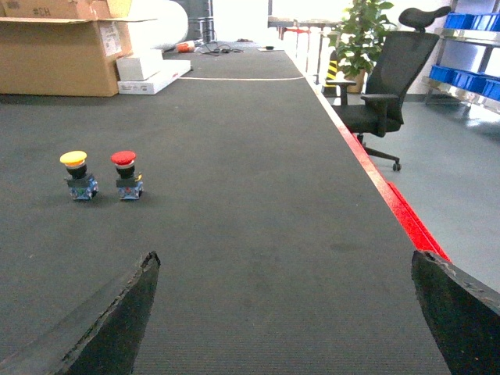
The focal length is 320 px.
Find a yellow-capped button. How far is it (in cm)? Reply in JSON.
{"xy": [75, 158], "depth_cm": 49.9}
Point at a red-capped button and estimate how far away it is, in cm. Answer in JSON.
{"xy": [122, 158], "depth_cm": 50.0}
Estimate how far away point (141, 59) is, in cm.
112.2
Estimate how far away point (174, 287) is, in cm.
37.3
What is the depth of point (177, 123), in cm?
89.8
